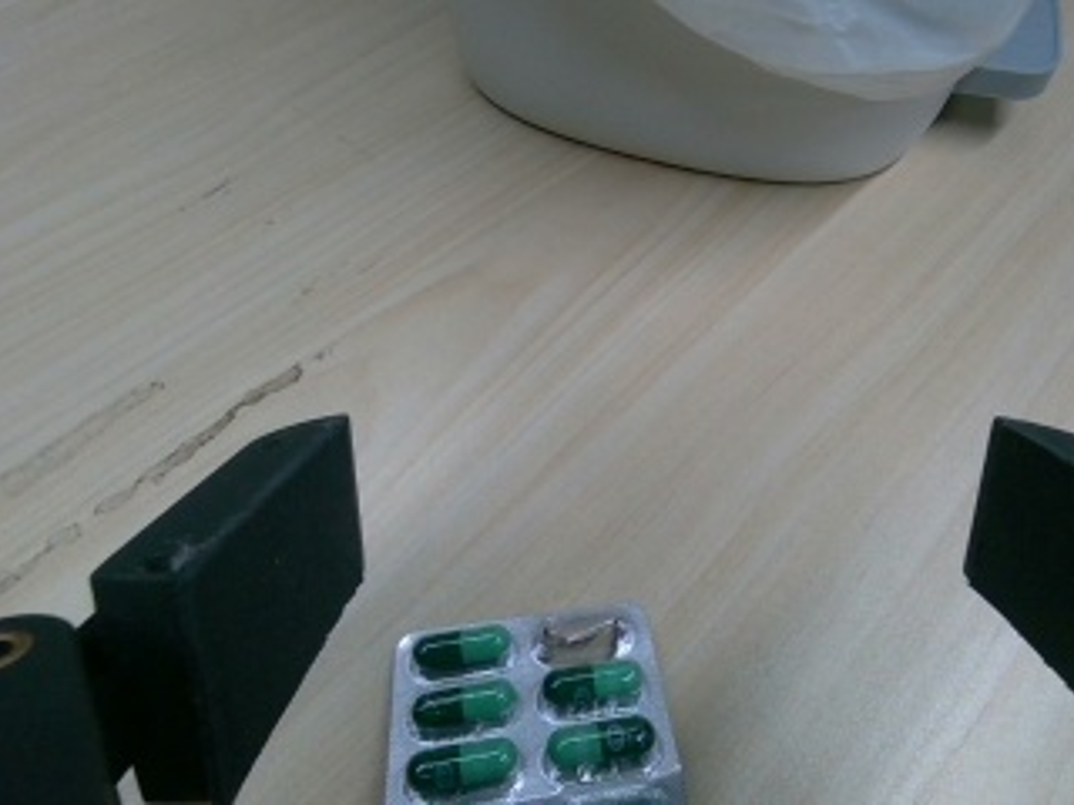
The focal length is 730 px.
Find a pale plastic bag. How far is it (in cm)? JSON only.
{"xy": [874, 48], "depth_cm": 18.0}
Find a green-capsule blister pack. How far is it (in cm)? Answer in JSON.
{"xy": [528, 695], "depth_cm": 15.4}
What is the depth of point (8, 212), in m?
0.232
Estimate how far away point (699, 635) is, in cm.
16.9
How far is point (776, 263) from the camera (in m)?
0.230
